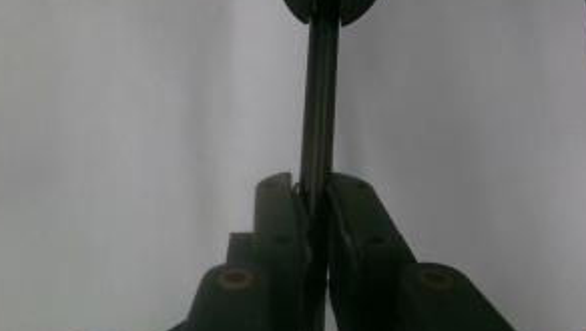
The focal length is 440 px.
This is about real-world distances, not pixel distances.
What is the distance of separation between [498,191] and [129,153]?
14.0 cm

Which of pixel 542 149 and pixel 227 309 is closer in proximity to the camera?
pixel 227 309

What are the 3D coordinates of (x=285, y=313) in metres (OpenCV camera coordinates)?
(-0.001, 0.026, 0.075)

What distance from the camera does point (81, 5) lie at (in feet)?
0.588

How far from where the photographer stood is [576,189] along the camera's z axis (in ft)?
0.551

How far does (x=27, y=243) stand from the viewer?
154 mm

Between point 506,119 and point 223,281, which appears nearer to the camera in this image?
point 223,281

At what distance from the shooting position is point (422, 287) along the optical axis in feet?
0.226

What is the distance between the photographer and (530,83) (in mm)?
178

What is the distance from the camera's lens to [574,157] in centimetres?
17.1

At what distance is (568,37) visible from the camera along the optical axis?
0.184 m

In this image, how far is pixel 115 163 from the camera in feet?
0.534

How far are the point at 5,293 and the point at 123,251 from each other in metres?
0.045

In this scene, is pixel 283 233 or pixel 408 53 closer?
pixel 283 233

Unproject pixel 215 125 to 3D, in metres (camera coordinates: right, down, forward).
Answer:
(-0.030, -0.015, 0.168)

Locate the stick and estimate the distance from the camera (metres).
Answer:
[318,91], 0.094 metres

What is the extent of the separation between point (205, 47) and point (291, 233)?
0.383 feet

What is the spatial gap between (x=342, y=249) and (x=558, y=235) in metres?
0.119
